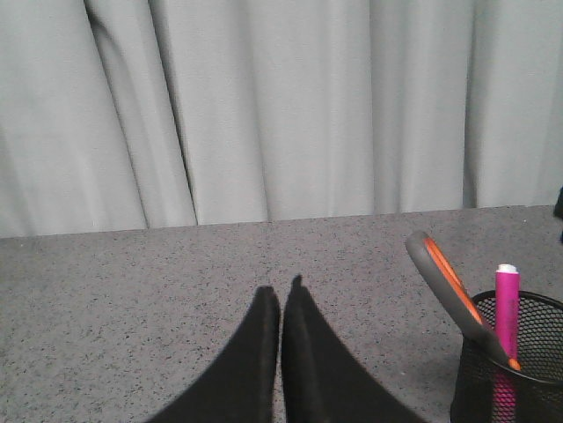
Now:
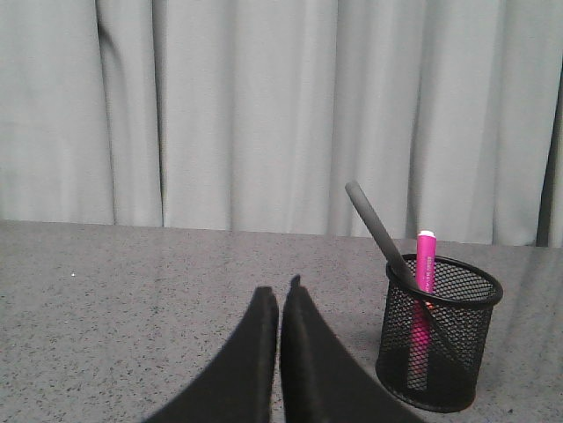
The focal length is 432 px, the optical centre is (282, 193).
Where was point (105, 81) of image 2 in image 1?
[109, 77]
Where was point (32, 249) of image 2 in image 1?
[66, 275]
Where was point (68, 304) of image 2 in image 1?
[109, 352]
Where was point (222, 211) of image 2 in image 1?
[256, 202]
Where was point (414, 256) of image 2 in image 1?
[492, 295]
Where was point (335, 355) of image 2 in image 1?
on the gripper
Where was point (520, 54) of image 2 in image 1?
out of view
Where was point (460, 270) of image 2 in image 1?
[550, 309]
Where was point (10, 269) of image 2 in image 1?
[46, 306]
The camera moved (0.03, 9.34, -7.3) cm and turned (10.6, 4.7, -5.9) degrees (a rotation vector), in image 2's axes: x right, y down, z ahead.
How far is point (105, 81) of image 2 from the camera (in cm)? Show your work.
In image 1: (109, 77)
Lens distortion: small
With the camera's turn undone = (109, 77) rotated by (-10.6, -4.7, 5.9) degrees = (82, 138)
Shift in y = 138 - 81 = 57 px
Pixels from centre = 138 - 193 = -55 px
Depth = (focal length × move down - pixels from centre × move ahead) / shift = (432 × 9.34 - (-55) × (-7.3)) / 57 = (4034.88 - 401.5) / 57 = 3633.38 / 57 = 63.7 cm
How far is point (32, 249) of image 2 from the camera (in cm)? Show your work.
In image 1: (66, 275)
Lens distortion: small
With the camera's turn undone = (66, 275) rotated by (-10.6, -4.7, 5.9) degrees = (-6, 340)
Shift in y = 340 - 249 = 91 px
Pixels from centre = 340 - 193 = 147 px
Depth = (focal length × move down - pixels from centre × move ahead) / shift = (432 × 9.34 - 147 × (-7.3)) / 91 = (4034.88 - (-1073.1)) / 91 = 5107.98 / 91 = 56.1 cm
